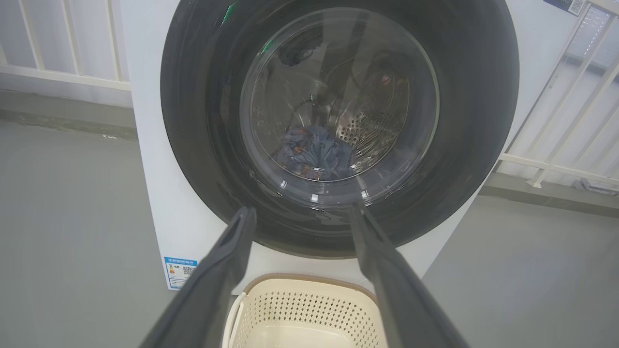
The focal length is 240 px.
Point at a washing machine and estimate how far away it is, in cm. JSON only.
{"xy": [248, 100], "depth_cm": 32.9}
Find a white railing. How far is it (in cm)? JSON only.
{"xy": [63, 78], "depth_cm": 88.1}
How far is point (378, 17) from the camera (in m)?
0.27
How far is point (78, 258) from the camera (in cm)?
54.9
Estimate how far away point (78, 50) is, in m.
0.84
